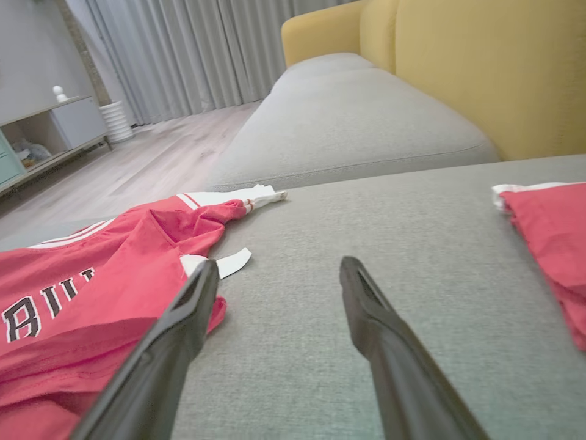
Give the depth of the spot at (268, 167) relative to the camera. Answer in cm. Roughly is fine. 58 cm
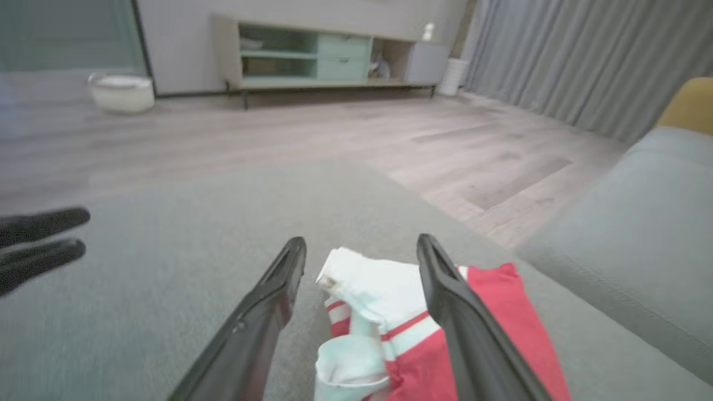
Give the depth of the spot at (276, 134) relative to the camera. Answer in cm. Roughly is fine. 151 cm
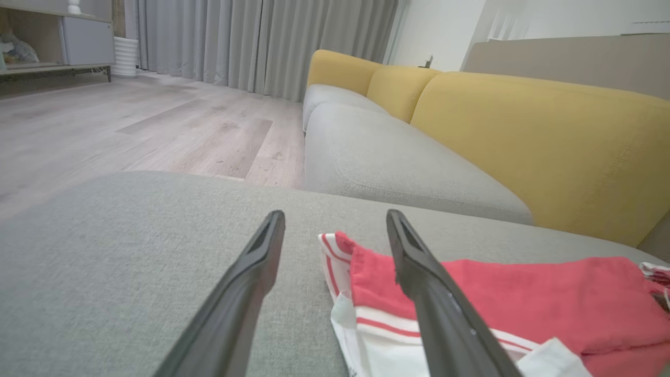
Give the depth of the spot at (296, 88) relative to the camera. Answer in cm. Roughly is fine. 334 cm
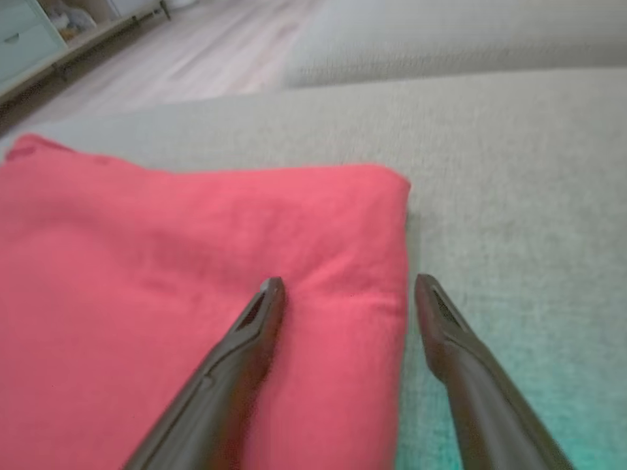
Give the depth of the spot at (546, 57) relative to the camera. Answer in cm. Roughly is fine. 33 cm
